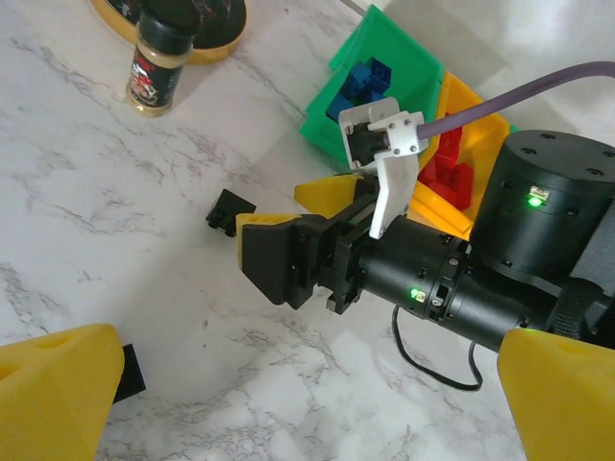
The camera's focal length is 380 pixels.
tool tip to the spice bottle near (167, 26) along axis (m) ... 0.216
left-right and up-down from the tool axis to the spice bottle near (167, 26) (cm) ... 9.8 left and 6.8 up
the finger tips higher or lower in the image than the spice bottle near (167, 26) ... lower
